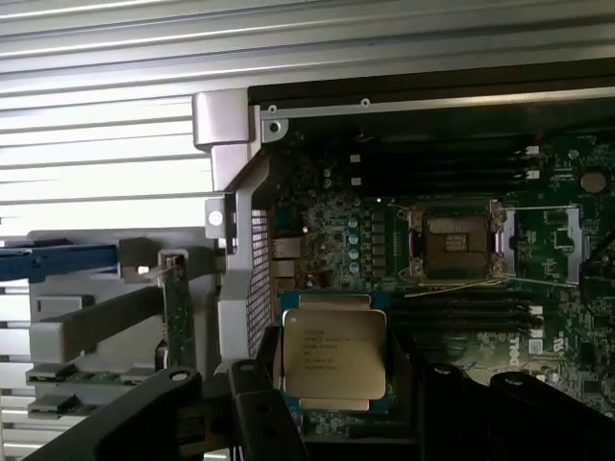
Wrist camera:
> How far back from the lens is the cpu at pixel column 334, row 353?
13.7 cm
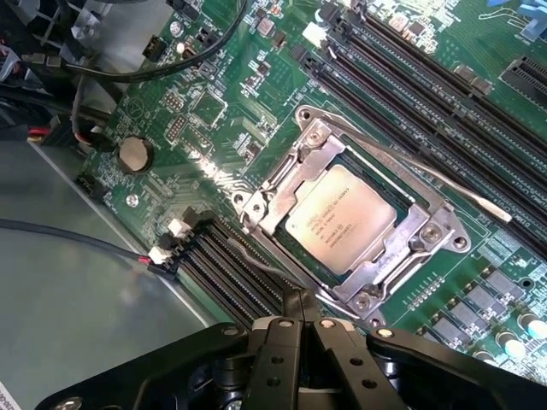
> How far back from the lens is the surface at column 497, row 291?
14.7 cm
